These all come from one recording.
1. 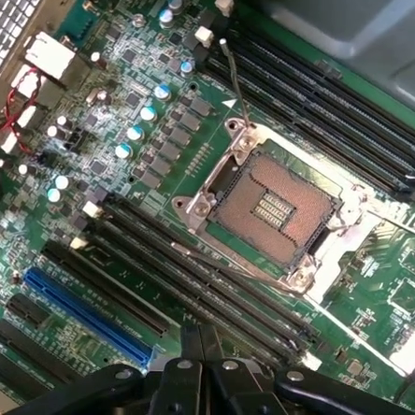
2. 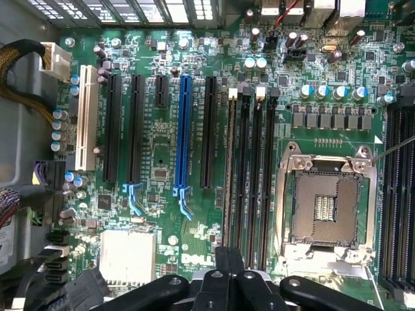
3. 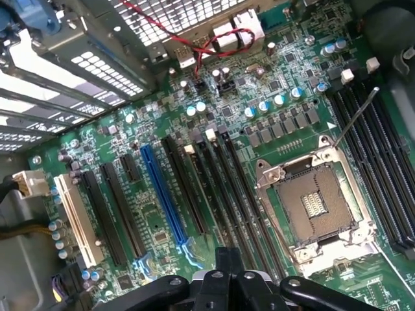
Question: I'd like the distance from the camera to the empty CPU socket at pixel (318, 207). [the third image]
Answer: 0.216 meters.

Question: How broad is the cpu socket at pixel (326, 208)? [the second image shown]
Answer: 0.077 meters.

